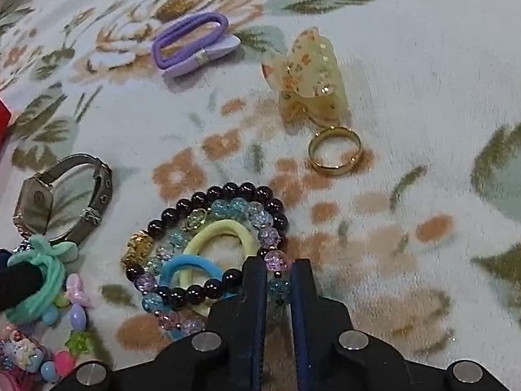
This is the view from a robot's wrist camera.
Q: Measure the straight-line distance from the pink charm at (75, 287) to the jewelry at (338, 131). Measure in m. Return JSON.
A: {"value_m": 0.141}
